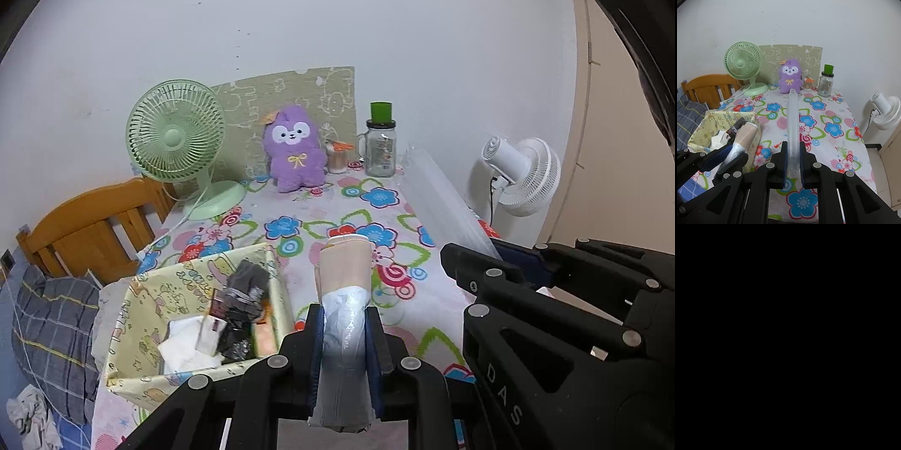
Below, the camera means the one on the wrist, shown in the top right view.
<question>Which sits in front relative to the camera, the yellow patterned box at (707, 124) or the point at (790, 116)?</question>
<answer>point at (790, 116)</answer>
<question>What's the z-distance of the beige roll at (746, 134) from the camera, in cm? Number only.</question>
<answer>12.9</answer>
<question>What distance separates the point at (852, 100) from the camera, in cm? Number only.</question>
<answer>72.3</answer>
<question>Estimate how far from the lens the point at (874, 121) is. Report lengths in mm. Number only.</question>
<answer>591</answer>
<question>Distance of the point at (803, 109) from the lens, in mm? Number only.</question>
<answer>493</answer>
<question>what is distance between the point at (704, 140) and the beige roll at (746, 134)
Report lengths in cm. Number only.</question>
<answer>27.9</answer>
